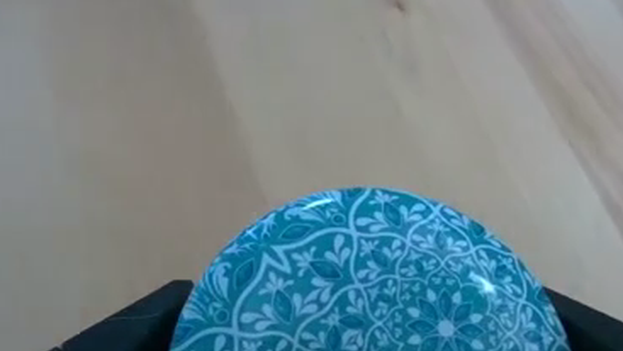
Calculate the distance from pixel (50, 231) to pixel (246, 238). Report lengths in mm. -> 79
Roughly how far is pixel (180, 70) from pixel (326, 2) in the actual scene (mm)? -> 54
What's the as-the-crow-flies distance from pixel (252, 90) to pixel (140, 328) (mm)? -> 98
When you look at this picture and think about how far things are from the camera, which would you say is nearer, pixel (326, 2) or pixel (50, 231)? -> pixel (50, 231)
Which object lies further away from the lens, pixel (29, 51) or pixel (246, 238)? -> pixel (29, 51)
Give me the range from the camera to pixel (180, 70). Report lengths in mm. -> 166
